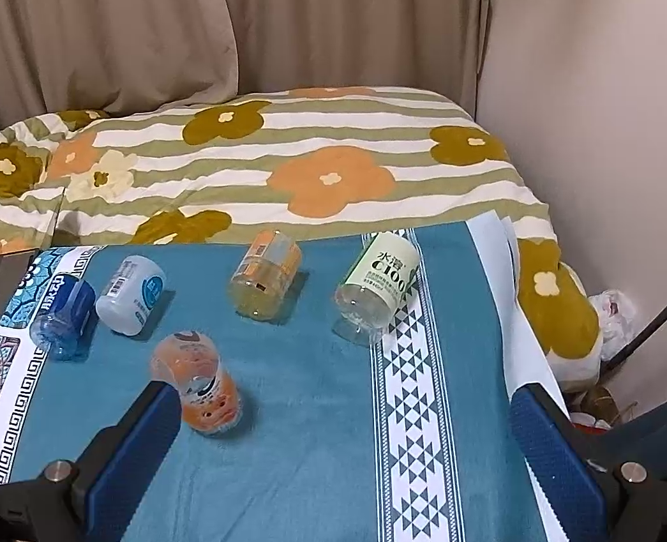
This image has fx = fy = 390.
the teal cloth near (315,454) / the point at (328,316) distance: 15.0cm
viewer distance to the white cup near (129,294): 37.7cm
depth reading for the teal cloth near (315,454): 31.4cm
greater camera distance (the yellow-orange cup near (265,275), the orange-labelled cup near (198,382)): The yellow-orange cup
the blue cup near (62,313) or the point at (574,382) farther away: The point at (574,382)
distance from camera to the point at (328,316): 41.6cm
